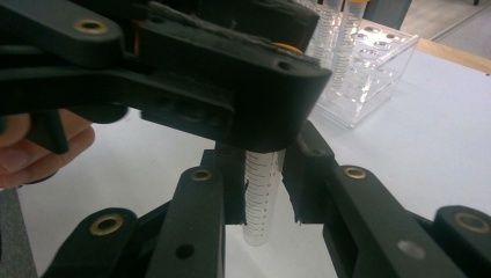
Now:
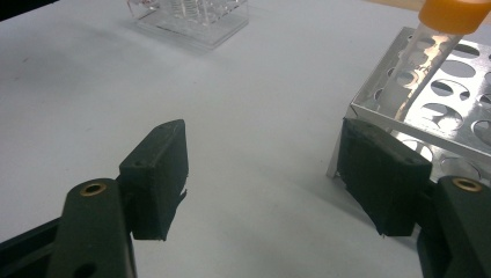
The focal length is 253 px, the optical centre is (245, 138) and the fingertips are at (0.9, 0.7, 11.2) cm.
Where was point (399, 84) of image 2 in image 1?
out of view
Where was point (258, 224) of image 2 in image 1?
out of view
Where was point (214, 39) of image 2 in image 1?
[358, 118]
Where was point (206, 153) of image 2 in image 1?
out of view
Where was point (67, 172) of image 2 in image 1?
out of view
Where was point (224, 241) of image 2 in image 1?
out of view
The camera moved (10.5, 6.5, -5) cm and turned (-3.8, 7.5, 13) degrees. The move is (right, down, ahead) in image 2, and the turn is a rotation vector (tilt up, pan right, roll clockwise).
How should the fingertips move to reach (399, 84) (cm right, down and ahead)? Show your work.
Match in image 1: out of view, so can't triangulate
Depth: about 12.1 cm
Right of the camera: about 7.5 cm
Down from the camera: about -2.7 cm
From the fingertips = (right, down, depth) - fingertips = (7.5, -2.7, 12.1) - (0.9, 0.7, 11.2) = (6.6, -3.4, 0.9) cm
If I closed now, would that point be between the fingertips? no
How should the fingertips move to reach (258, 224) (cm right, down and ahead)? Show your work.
Match in image 1: out of view, so can't triangulate
Depth: about 17.0 cm
Right of the camera = (x - centre x) * depth / focal length = (258 - 245) * 17.0 / 253 = 0.9 cm
Down from the camera = (y - centre y) * depth / focal length = (224 - 138) * 17.0 / 253 = 5.8 cm
From the fingertips = (right, down, depth) - fingertips = (0.9, 5.8, 17.0) - (0.9, 0.7, 11.2) = (0.0, 5.1, 5.8) cm
If I closed now, would that point be between the fingertips? no
